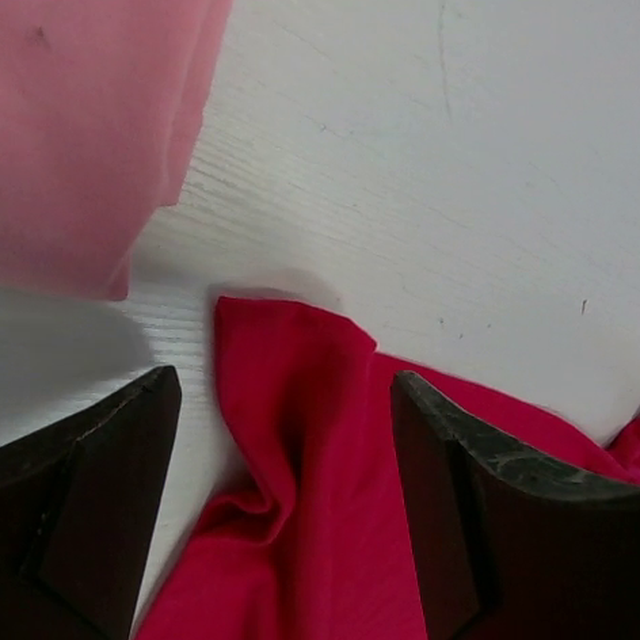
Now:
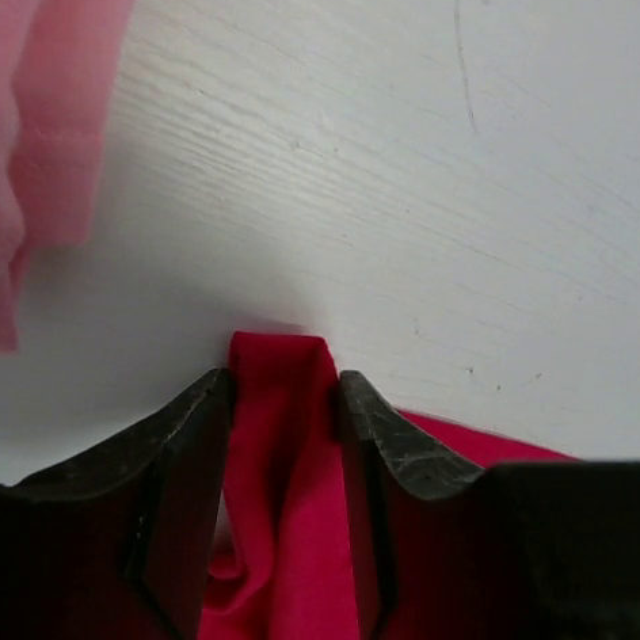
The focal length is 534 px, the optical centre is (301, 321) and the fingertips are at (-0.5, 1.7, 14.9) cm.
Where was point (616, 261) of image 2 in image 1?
[543, 228]
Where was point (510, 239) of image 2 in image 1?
[471, 209]
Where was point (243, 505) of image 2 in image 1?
[260, 451]
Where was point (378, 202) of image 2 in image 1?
[379, 176]
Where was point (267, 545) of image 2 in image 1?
[290, 485]
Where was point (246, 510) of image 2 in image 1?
[264, 456]
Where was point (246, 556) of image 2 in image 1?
[273, 494]
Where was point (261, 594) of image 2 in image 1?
[285, 528]
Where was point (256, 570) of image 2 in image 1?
[284, 507]
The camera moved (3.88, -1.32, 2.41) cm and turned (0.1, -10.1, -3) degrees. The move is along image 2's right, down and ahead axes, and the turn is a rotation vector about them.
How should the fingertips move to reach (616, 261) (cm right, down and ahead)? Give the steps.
Same point in image 1: (543, 228)
Lens distortion: small
With the camera's turn undone = (543, 228) rotated by (-0.1, 10.1, 3) degrees = (673, 236)
Disparity in x = 673 - 616 = 57 px
Pixels from centre = 673 - 301 = 372 px
Depth = (focal length * move right - pixels from centre * move ahead) / disparity = (534 * 3.88 - 372 * 2.41) / 57 = (2071.92 - 896.52) / 57 = 1175.4 / 57 = 20.6 cm
Right of the camera = (x - centre x) * depth / focal length = (616 - 301) * 20.6 / 534 = 12.2 cm
Down from the camera = (y - centre y) * depth / focal length = (261 - 321) * 20.6 / 534 = -2.3 cm
From the fingertips = (right, down, depth) - fingertips = (12.2, -2.3, 20.6) - (-0.5, 1.7, 14.9) = (12.7, -4.0, 5.7) cm
Between the fingers? no
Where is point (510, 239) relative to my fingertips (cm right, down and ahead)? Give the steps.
Same point in image 1: (471, 209)
Lens distortion: small
With the camera's turn undone = (471, 209) rotated by (-0.1, 10.1, 3) degrees = (588, 214)
Disparity in x = 588 - 510 = 78 px
Pixels from centre = 588 - 301 = 287 px
Depth = (focal length * move right - pixels from centre * move ahead) / disparity = (534 * 3.88 - 287 * 2.41) / 78 = (2071.92 - 691.67) / 78 = 1380.25 / 78 = 17.7 cm
Right of the camera = (x - centre x) * depth / focal length = (510 - 301) * 17.7 / 534 = 6.9 cm
Down from the camera = (y - centre y) * depth / focal length = (239 - 321) * 17.7 / 534 = -2.7 cm
From the fingertips = (right, down, depth) - fingertips = (6.9, -2.7, 17.7) - (-0.5, 1.7, 14.9) = (7.4, -4.4, 2.8) cm
Between the fingers? no
